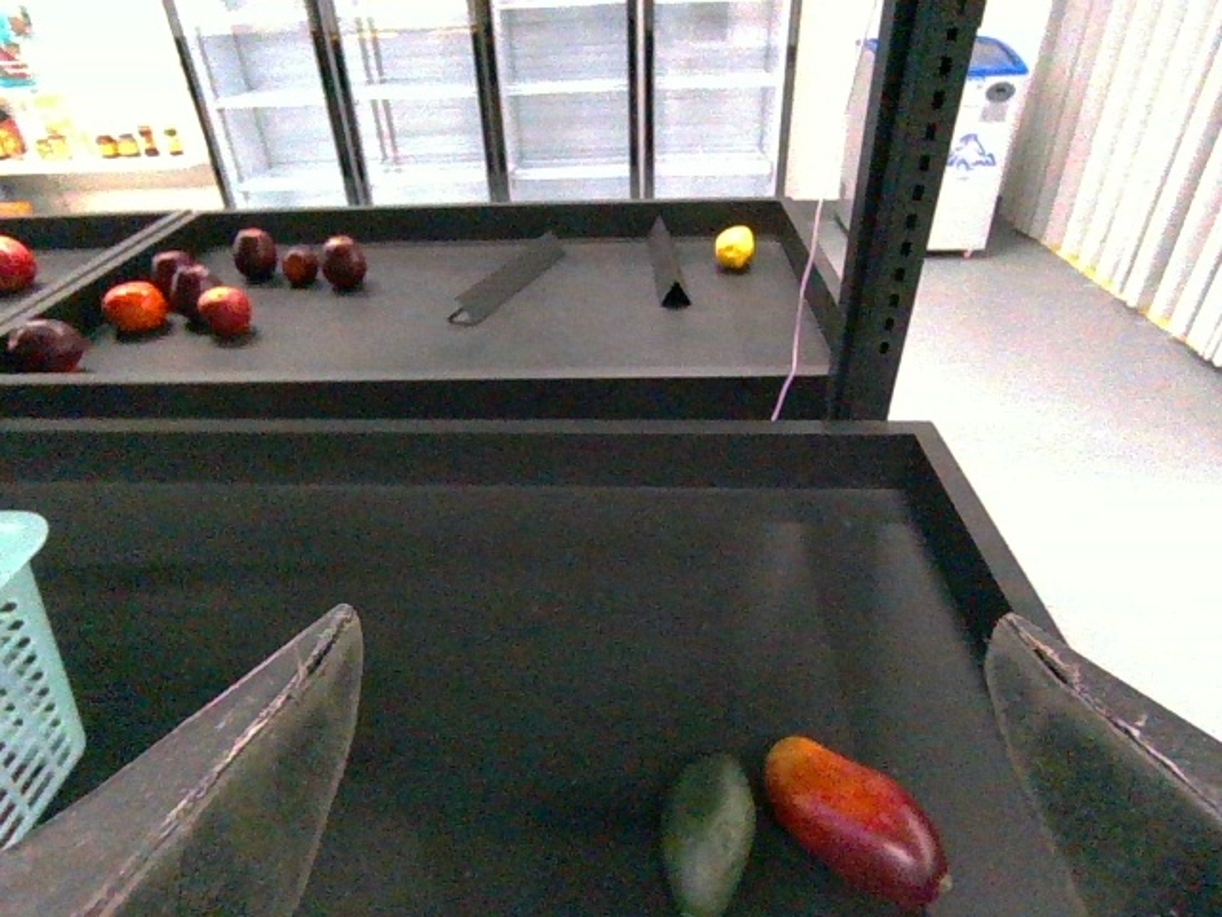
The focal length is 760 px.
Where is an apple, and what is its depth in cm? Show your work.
Location: (20, 268)
Opposite edges: (19, 241), (19, 291)
Span in pixels = 291 - 241 = 50 px
Physical span ≈ 8.8 cm
Depth = focal length × physical span / span in pixels = 760 × 8.8 / 50 = 133.8 cm
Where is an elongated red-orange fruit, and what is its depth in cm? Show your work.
Location: (842, 810)
Opposite edges: (824, 862), (891, 778)
Span in pixels = √((891 - 824)² + (862 - 778)²) = 107 px
Physical span ≈ 6.6 cm
Depth = focal length × physical span / span in pixels = 760 × 6.6 / 107 = 46.9 cm
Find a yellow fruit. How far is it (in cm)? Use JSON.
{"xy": [736, 243], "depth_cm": 133.0}
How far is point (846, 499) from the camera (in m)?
0.81
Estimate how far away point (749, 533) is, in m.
0.77
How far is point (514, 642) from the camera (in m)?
0.65
